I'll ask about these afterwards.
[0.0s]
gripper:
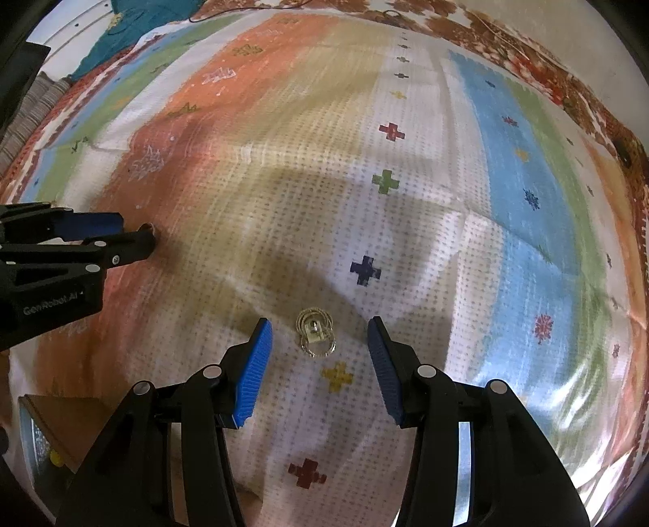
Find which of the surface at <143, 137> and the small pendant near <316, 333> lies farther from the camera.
The surface at <143, 137>
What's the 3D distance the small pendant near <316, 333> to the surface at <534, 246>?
18 centimeters
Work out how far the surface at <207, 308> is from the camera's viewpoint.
12 centimeters
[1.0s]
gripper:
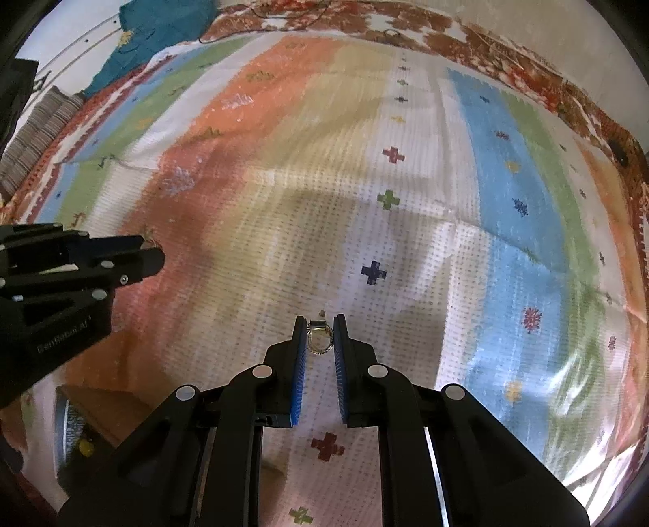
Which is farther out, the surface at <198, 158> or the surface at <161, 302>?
The surface at <198, 158>
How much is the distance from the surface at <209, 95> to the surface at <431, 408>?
38 centimeters
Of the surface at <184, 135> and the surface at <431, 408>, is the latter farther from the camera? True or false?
False
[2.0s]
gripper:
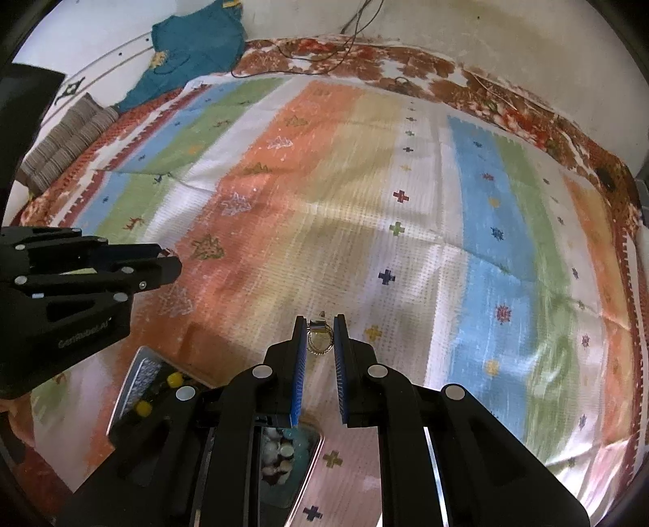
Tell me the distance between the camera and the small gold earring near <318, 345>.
12 centimeters
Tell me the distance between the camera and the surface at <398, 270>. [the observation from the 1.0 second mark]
16 centimeters
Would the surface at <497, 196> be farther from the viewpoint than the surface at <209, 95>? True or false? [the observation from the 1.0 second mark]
False
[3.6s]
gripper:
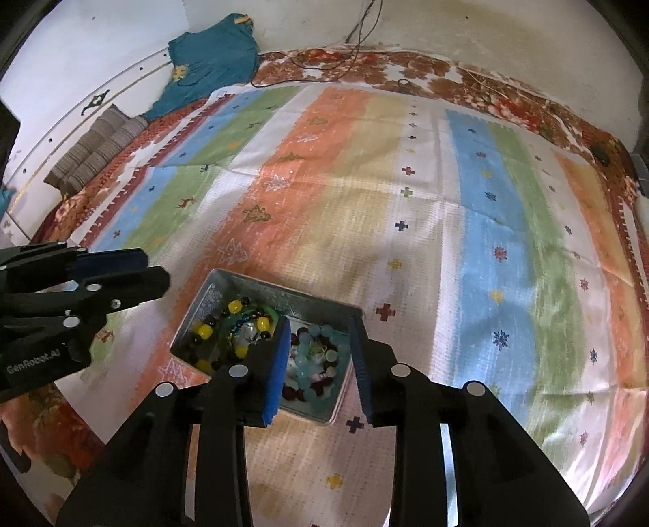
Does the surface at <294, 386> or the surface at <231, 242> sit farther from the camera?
The surface at <231, 242>
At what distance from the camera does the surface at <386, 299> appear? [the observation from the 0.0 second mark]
13 centimeters
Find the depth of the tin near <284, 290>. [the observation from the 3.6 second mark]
20 centimeters
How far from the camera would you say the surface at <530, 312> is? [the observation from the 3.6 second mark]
22 centimeters
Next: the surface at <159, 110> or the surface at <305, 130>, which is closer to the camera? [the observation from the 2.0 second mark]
The surface at <305, 130>
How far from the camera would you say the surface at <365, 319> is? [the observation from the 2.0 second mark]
22 centimeters
